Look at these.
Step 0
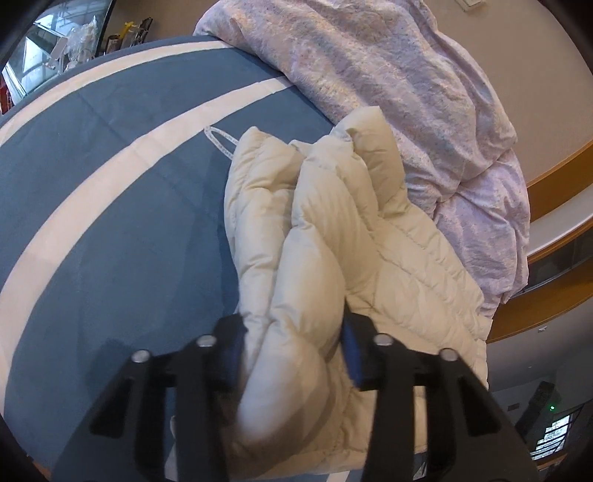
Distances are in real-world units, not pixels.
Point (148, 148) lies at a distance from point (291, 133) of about 6.7 inches.
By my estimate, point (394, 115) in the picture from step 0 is 13.0 inches from the camera.
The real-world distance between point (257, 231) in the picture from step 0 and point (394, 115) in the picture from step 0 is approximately 14.3 inches.
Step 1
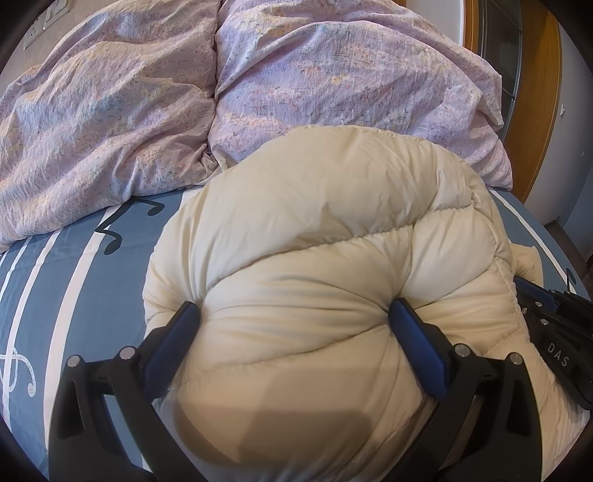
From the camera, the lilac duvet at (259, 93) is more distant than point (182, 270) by 4.9 inches.
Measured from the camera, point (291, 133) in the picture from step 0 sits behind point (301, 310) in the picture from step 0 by 6.9 inches.
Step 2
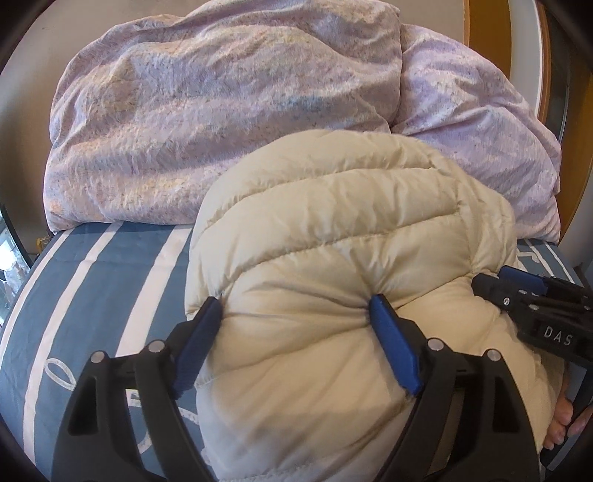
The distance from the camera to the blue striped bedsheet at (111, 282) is 7.5 inches.
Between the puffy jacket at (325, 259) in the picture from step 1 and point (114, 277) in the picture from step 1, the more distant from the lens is point (114, 277) in the picture from step 1.
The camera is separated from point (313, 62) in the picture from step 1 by 7.9 inches.
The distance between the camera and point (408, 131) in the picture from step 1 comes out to 9.6 inches.
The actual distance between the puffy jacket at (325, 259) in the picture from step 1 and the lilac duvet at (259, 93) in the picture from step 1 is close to 9.2 inches.
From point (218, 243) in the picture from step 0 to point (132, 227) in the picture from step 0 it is 2.3 inches.
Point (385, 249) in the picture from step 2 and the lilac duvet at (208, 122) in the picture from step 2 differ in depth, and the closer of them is point (385, 249) in the picture from step 2.
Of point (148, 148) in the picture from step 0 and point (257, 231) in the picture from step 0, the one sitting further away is point (148, 148) in the picture from step 0.
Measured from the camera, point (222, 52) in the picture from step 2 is 7.3 inches away.
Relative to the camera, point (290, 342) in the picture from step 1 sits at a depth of 3.1 inches.
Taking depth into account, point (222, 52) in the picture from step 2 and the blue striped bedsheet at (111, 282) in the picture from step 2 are 11.4 inches apart.
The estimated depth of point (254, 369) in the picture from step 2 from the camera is 3.4 inches.
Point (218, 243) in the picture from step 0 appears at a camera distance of 5.7 inches.
